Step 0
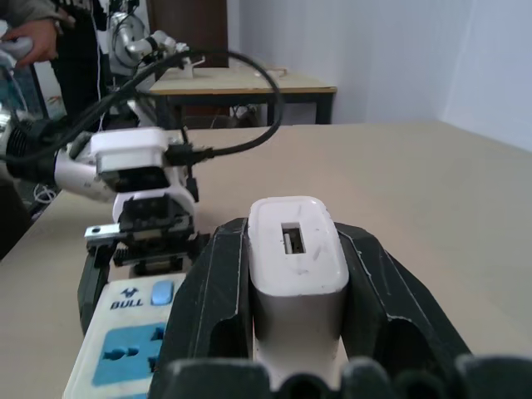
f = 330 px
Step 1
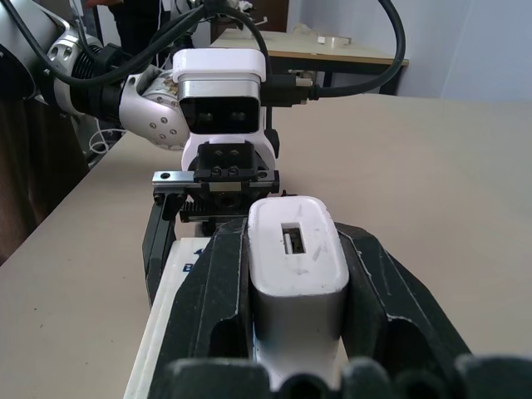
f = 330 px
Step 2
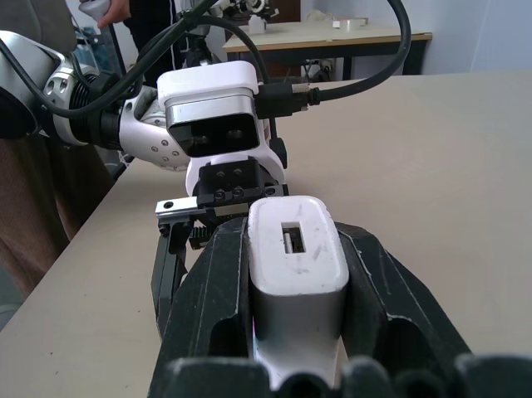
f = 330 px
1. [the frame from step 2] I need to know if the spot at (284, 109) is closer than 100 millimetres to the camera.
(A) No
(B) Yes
(A) No
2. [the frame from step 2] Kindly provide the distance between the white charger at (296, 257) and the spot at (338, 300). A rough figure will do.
13 millimetres
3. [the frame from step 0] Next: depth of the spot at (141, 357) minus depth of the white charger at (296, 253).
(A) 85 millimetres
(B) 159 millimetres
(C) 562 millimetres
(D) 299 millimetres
(A) 85 millimetres
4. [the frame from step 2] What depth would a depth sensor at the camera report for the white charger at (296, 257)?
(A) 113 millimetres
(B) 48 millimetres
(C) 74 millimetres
(C) 74 millimetres
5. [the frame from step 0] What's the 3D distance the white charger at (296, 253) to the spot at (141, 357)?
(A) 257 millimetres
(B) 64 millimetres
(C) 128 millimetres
(C) 128 millimetres
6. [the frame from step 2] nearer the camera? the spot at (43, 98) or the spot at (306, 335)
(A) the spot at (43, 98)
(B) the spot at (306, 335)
(B) the spot at (306, 335)
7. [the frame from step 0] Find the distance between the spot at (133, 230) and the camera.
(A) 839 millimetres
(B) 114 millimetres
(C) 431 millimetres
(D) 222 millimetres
(D) 222 millimetres
